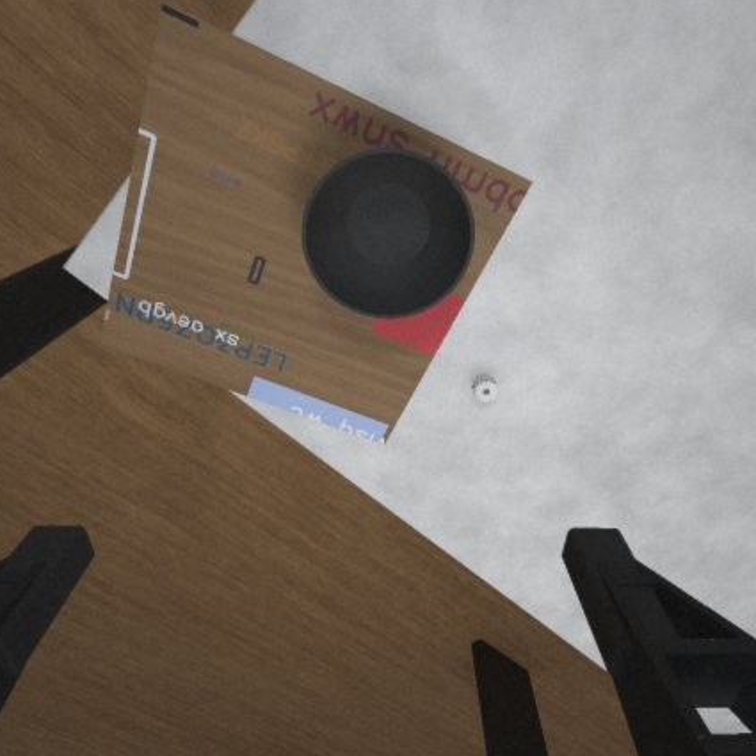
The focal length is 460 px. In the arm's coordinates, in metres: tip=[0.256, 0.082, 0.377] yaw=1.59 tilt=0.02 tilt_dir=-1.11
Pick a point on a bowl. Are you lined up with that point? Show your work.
Bowl: at (388, 233)
Where the gripper would land: (376, 217)
Gap right in the image ≈ 0.010 m
Gap up in the image ≈ -0.012 m
Image right, in the arm's axes = (cos(yaw), sin(yaw)) = (cos(1.59), sin(1.59)) = (-0.019, 1.000)
Image up, in the arm's axes = (-sin(yaw), cos(yaw)) = (-1.000, -0.019)
Move = gap right × image right + gap up × image up = 0.010 × (-0.019, 1.000) + (-0.012) × (-1.000, -0.019) = (0.012, 0.010) m
Goal = tip + move = (0.256, 0.082) + (0.012, 0.010) = (0.268, 0.092) m
Distance to move = √(0.012² + 0.010²) = 0.016 m
Lined up (within 0.02 m)? 0.016 < 0.02, so yes
